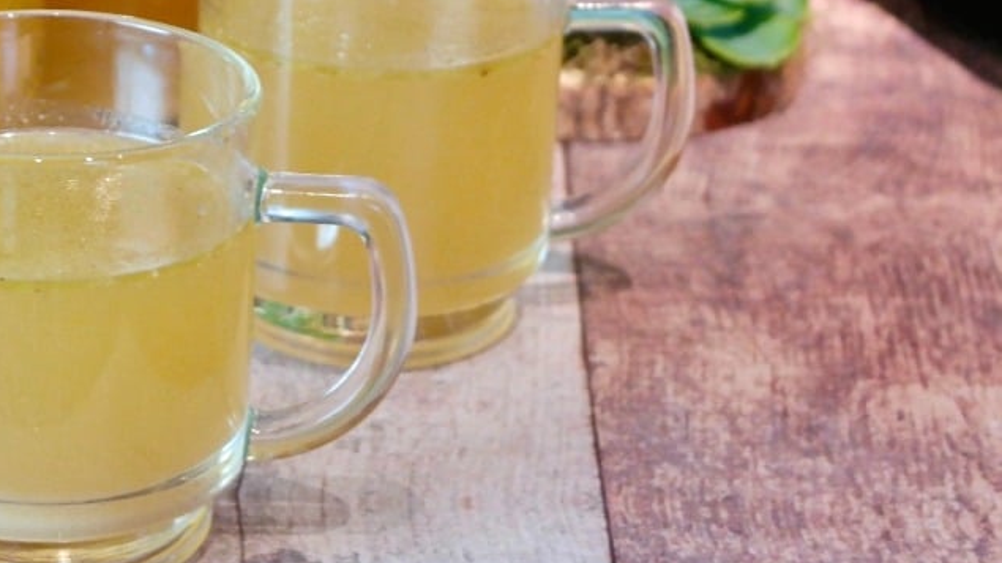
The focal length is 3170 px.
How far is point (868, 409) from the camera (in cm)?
62.0
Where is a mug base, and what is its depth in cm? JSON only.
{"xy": [44, 559], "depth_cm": 55.5}
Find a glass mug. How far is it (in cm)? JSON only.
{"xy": [70, 295], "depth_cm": 52.9}
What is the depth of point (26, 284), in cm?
52.8
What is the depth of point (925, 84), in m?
0.788
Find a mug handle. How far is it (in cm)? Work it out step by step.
Location: (385, 303)
Edges: (330, 439), (355, 178)
Apparent size = sqrt((355 - 330)^2 + (439 - 178)^2) = 262 px
Actual size: about 4.7 cm
Distance from the camera = focal length * actual size / apparent size = 3170 * 4.7 / 262 = 56.9 cm
